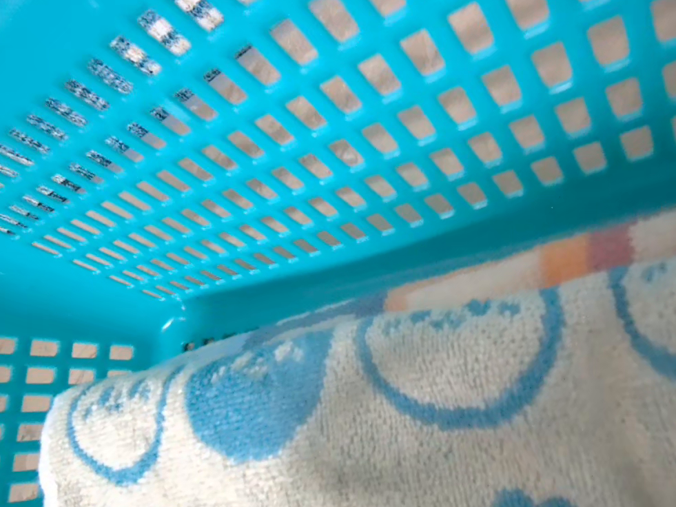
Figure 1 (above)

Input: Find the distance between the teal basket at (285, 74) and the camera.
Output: about 11.4 cm
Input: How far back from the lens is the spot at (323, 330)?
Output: about 12.7 cm
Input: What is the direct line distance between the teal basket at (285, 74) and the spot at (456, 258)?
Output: about 7.0 cm
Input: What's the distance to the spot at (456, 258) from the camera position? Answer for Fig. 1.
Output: about 14.6 cm
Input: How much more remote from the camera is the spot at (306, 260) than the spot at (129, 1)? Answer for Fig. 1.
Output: about 7.3 cm
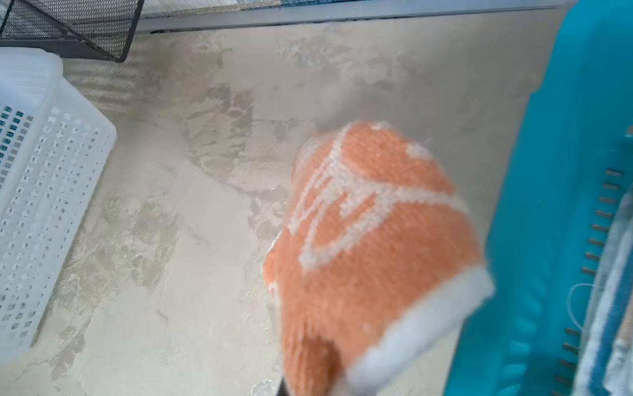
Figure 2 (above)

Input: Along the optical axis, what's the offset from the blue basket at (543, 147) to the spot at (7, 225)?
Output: about 19.0 cm
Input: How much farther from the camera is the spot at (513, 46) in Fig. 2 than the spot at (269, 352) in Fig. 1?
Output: 13.7 cm
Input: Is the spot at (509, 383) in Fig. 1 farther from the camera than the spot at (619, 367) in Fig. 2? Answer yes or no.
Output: no
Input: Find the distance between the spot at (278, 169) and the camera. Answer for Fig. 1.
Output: about 14.7 cm
